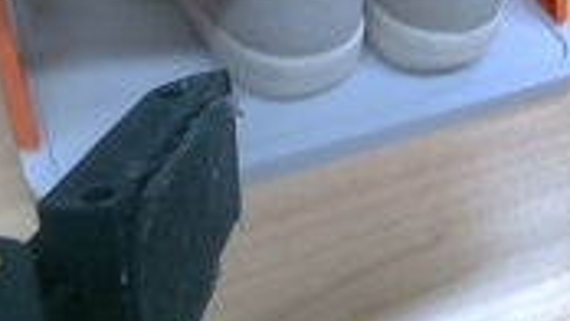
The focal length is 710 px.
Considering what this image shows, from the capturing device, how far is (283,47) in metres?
0.263

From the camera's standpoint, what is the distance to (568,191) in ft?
0.910

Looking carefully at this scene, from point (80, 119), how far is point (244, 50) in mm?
63

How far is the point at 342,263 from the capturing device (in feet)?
0.830

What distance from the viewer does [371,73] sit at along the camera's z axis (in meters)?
0.297

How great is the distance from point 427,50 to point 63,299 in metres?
0.231

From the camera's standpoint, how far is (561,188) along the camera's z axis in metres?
0.279

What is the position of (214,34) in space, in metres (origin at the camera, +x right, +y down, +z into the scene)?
(-0.026, -0.049, 0.279)

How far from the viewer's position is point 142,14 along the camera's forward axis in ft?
1.005

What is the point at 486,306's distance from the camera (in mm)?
246

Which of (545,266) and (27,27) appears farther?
(27,27)

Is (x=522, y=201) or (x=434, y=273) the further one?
(x=522, y=201)

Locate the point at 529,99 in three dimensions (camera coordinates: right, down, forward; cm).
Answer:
(10.8, -2.6, 30.4)

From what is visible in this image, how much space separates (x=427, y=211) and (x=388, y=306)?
0.043m

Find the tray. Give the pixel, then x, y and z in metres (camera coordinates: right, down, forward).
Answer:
[96,37], at (-0.074, -0.050, 0.296)

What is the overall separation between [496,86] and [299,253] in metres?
0.114

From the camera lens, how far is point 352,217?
0.867 feet

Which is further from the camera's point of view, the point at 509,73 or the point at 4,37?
the point at 509,73
